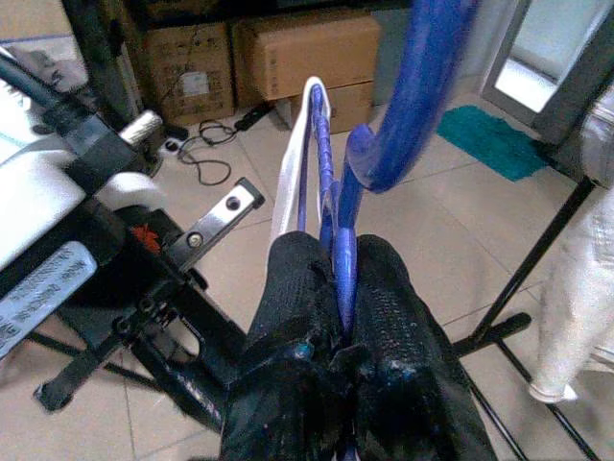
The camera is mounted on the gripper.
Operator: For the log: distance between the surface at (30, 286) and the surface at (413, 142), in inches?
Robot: That's roughly 3.7 in.
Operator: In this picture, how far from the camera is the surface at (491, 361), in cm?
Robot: 89.9 cm from the camera.
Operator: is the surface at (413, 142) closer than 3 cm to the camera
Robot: No.
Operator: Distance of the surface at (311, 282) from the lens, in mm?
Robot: 72 mm, roughly.
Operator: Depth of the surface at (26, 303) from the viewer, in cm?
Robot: Depth: 9.4 cm.
